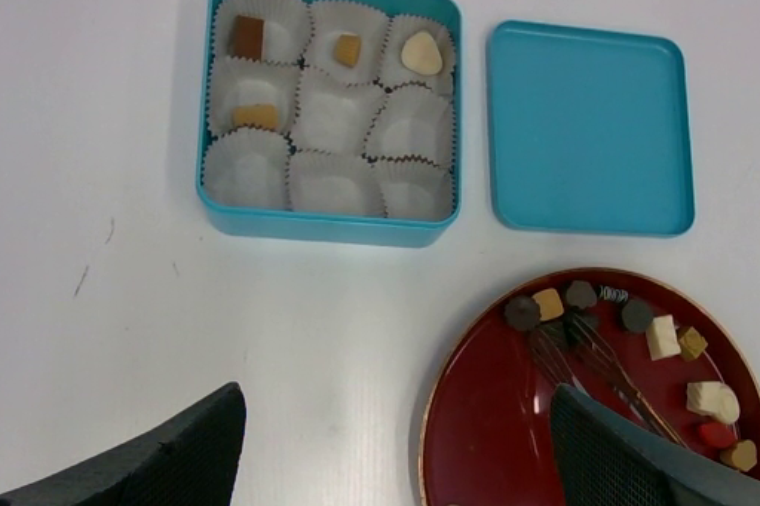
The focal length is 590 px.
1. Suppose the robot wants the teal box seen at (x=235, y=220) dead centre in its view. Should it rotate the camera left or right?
Left
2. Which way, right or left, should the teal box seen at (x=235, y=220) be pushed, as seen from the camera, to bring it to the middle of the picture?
Right
